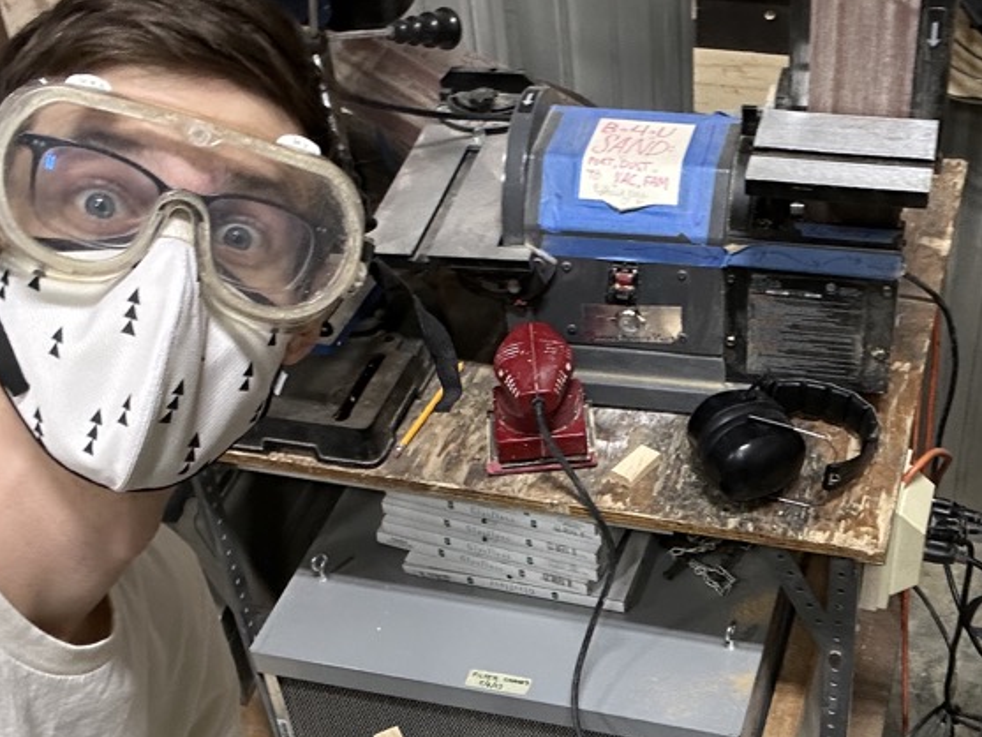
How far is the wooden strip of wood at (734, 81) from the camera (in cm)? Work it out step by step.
Edges: (693, 65), (786, 65)
Actual size ≈ 14.7 cm
Apparent size = 786 − 693 = 93 px
Focal length ≈ 1390 px
Depth = focal length × actual size / apparent size = 1390 × 14.7 / 93 = 219.7 cm
